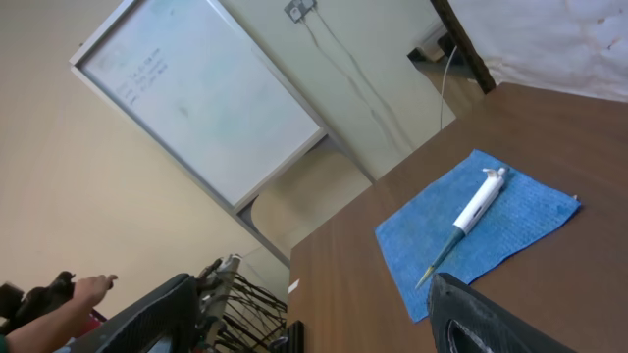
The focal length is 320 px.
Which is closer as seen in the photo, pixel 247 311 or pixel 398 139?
pixel 247 311

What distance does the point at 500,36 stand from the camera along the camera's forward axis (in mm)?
727

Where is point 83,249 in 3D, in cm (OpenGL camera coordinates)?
(-126.2, -39.2, -176.5)

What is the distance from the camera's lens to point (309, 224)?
1.857m

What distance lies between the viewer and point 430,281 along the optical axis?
0.556 m

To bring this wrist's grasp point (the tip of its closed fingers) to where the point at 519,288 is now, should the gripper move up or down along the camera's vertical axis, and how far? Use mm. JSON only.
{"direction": "down", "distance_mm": 123}

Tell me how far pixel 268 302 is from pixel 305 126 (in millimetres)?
888

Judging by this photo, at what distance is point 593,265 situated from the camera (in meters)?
0.401

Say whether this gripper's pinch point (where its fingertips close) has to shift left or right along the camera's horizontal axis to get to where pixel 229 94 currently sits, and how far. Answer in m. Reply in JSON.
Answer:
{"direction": "left", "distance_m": 0.377}

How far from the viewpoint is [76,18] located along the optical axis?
4.632 feet

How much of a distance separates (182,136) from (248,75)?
426mm

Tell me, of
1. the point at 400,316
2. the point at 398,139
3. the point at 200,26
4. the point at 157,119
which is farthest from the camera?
the point at 398,139

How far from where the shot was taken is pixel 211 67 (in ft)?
4.642

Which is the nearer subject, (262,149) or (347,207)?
(347,207)

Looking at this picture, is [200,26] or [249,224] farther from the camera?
[249,224]

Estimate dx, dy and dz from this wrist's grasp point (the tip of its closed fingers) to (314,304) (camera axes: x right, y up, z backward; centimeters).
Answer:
(0.6, -26.6, -65.8)

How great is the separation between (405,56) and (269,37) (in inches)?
28.00

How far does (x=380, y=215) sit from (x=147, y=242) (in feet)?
4.851

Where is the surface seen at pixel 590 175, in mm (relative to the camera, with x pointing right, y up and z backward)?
(430, 6, -492)

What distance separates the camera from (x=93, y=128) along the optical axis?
5.153 ft

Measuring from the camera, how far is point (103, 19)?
4.673 feet

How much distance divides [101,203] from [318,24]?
1.466 m

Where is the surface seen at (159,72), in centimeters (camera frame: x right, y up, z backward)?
(-66.8, 46.8, -140.1)

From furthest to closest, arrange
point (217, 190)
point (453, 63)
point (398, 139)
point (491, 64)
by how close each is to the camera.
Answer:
1. point (398, 139)
2. point (217, 190)
3. point (453, 63)
4. point (491, 64)

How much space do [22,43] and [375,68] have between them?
164.5 centimetres

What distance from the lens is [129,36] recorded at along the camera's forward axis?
4.414ft

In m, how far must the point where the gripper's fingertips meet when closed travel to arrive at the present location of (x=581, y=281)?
0.459
